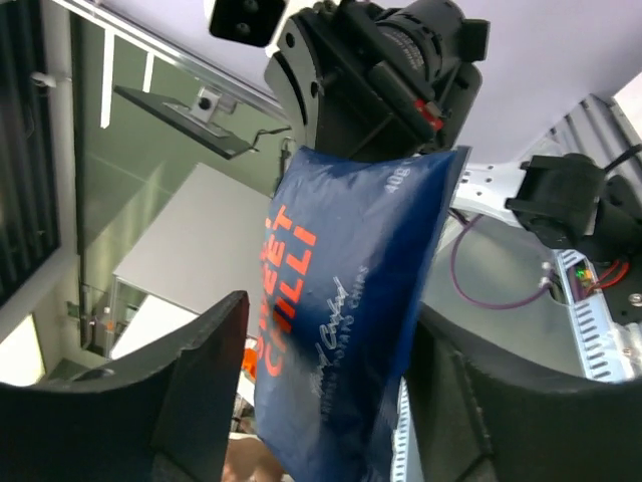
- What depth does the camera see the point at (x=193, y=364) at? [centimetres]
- 8 cm
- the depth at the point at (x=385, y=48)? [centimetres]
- 21 cm
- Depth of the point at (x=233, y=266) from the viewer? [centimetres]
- 264 cm
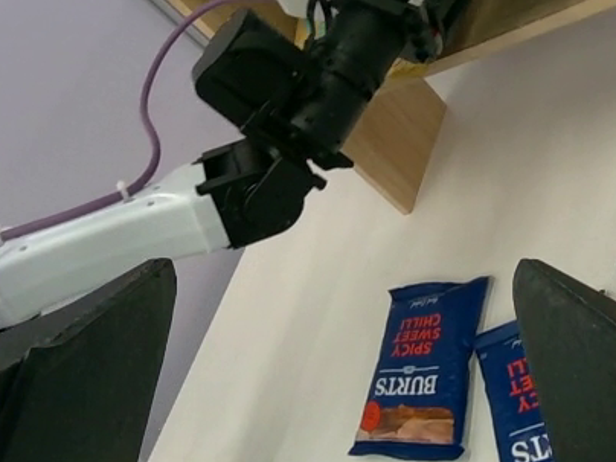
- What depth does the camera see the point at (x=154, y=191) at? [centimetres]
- 45 cm
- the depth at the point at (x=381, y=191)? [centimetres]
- 78 cm
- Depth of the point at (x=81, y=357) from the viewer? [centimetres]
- 10 cm
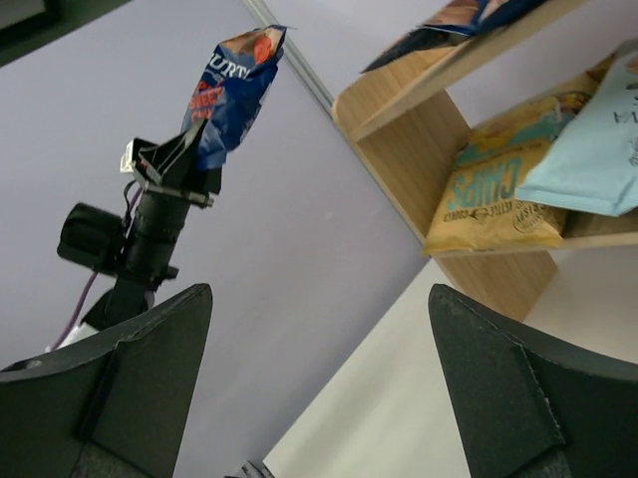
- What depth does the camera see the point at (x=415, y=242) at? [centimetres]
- 111 cm
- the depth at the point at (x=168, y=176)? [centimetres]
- 42 cm
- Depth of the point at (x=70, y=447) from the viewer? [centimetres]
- 7 cm
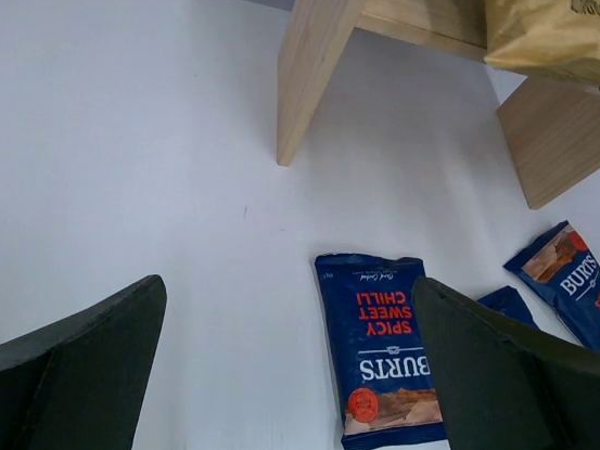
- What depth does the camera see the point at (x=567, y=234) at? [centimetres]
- 57 cm
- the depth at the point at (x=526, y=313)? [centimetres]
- 50 cm
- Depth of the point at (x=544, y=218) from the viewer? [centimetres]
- 62 cm
